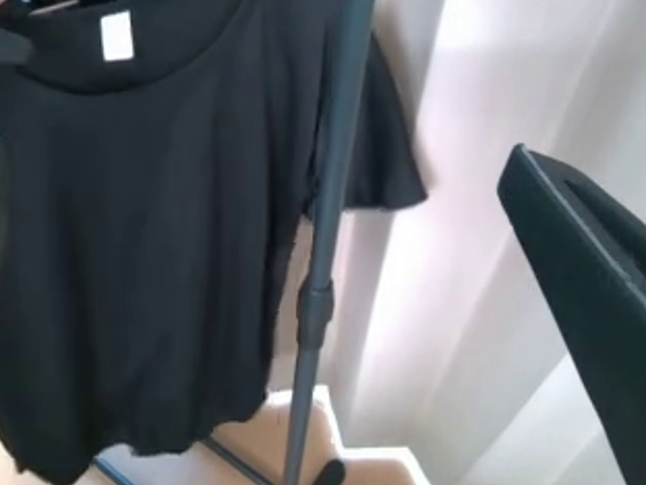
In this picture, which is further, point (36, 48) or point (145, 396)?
point (145, 396)

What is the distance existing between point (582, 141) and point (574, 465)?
552 mm

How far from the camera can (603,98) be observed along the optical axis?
25.08 inches

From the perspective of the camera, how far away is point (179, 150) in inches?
20.62

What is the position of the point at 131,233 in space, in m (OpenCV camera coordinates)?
(-0.168, -0.008, 0.567)

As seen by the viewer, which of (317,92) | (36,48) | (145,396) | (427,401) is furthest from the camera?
(427,401)

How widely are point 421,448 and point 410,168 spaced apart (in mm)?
748

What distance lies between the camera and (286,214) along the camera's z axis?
64.1 cm

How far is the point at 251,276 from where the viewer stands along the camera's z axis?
669 mm

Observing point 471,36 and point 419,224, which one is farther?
point 419,224

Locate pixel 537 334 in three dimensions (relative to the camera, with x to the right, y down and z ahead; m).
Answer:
(0.253, 0.109, 0.870)

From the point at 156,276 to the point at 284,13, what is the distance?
0.26 metres

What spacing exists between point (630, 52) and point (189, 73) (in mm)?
369

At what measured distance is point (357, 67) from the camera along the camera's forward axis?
15.38 inches

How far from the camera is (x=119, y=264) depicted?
584mm

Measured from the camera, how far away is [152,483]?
1237mm

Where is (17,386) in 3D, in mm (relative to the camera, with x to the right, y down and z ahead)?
(-290, 138, 605)

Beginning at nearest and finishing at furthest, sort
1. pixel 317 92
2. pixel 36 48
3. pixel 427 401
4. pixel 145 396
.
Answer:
1. pixel 36 48
2. pixel 317 92
3. pixel 145 396
4. pixel 427 401

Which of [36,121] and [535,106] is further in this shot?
[535,106]

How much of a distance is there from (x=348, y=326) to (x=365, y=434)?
0.33 metres

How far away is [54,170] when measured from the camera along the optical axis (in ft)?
1.59

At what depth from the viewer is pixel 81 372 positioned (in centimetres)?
62.8

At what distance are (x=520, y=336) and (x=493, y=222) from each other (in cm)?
17.4
